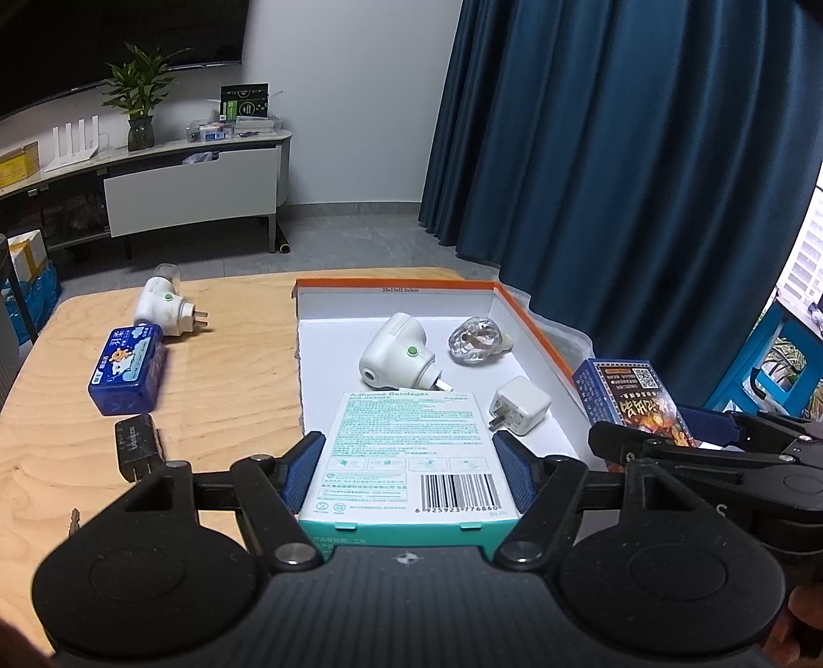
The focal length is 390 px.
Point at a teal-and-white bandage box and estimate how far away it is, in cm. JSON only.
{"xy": [409, 447], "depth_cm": 13.0}
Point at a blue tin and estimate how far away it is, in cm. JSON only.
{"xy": [126, 370], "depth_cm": 24.8}
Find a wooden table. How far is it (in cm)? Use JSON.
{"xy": [221, 381], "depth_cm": 30.6}
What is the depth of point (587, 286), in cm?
109.5
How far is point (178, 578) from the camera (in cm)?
4.6
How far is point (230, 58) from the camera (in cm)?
99.5
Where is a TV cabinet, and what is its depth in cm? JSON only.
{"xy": [191, 190], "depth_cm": 98.0}
